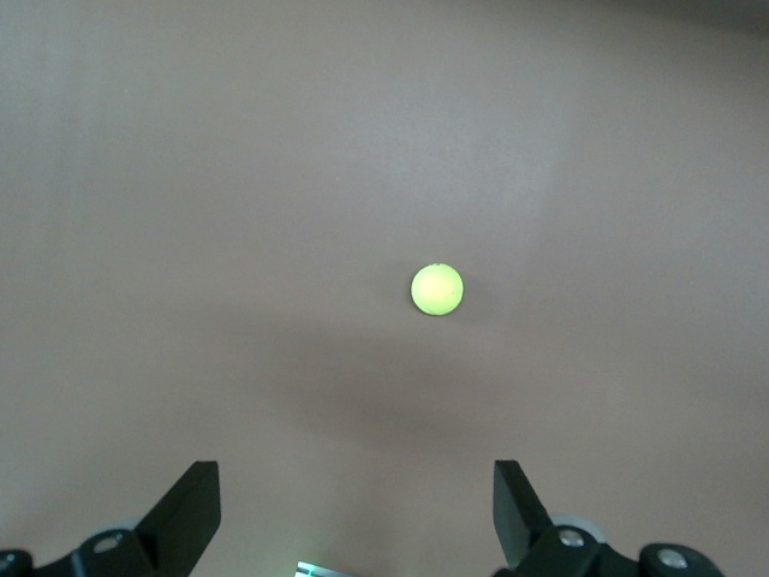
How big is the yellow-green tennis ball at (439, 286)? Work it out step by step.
Real span ≈ 6.5 cm
Endpoints: (419, 307), (455, 271)
Span in pixels = sqrt((455 - 419)^2 + (307 - 271)^2) = 51 px
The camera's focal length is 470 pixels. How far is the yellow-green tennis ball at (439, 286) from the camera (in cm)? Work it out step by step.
Depth = focal length * real span / span in pixels = 470 * 6.5 / 51 = 59.9 cm
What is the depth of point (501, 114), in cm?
59.3
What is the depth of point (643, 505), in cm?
65.8
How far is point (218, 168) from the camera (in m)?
0.620
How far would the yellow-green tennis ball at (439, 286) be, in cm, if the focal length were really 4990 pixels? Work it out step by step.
Depth = focal length * real span / span in pixels = 4990 * 6.5 / 51 = 636.0 cm
